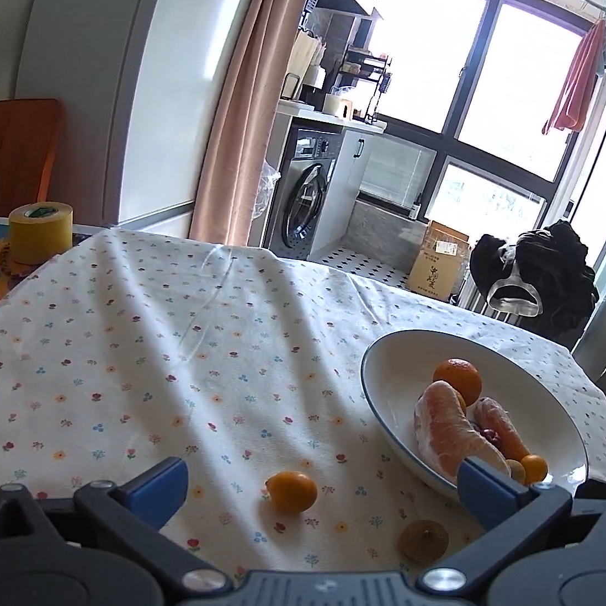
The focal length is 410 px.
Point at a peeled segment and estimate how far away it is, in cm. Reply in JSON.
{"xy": [446, 439], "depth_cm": 26.5}
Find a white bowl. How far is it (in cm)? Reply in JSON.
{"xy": [398, 364], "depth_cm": 34.5}
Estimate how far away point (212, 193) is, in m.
1.130
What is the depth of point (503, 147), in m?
2.281
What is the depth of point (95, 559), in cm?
5.7
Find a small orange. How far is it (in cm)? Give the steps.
Location: (293, 491)
Endpoints: (271, 501), (313, 481)
Apparent size = √((313 - 271)² + (501 - 481)²) = 47 px
Physical size ≈ 2.7 cm
Depth = focal length · physical size / apparent size = 410 · 2.7 / 47 = 23.6 cm
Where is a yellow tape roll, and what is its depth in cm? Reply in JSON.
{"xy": [39, 227], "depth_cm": 34.5}
